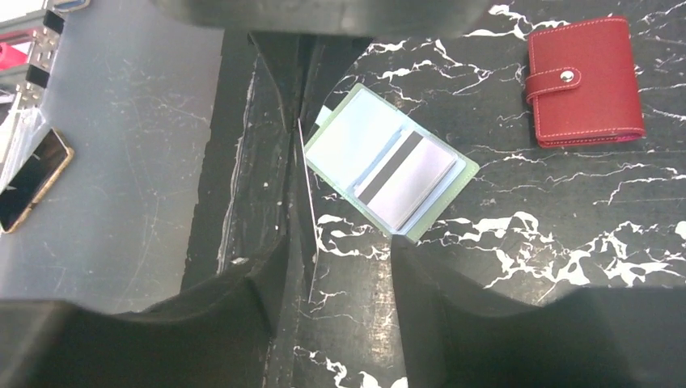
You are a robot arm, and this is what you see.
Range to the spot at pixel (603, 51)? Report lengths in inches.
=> 11 inches.
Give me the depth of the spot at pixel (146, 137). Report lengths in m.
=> 0.49 meters.
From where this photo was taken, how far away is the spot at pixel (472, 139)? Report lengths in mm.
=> 330 millimeters.
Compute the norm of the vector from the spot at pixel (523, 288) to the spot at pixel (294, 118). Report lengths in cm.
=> 24 centimeters.
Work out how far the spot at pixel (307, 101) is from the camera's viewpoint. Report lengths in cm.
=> 15 centimeters.
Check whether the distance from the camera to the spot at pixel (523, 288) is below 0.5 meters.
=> Yep.
